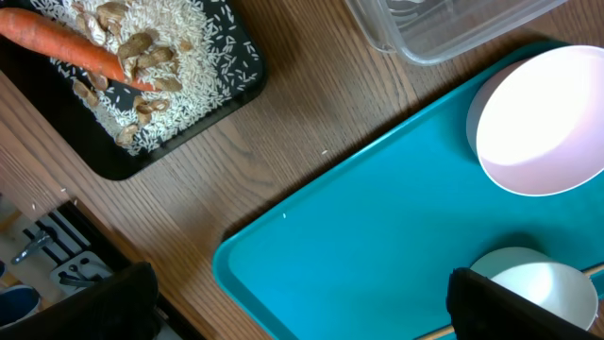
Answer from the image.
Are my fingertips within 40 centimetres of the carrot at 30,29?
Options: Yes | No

Yes

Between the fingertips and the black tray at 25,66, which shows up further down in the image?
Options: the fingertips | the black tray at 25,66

the fingertips

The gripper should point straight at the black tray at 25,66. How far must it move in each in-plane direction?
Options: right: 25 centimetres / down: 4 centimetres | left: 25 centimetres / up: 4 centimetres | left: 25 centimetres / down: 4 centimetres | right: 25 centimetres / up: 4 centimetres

left: 25 centimetres / up: 4 centimetres

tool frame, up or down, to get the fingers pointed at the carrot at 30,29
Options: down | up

up

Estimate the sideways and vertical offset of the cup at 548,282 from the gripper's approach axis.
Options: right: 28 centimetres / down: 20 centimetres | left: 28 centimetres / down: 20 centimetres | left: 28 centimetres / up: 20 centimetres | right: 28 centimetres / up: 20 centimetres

right: 28 centimetres / down: 20 centimetres

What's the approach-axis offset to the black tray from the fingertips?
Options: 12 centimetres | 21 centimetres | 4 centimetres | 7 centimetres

21 centimetres

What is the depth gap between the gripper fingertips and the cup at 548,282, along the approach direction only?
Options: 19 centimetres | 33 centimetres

19 centimetres

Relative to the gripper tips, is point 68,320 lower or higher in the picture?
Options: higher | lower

lower

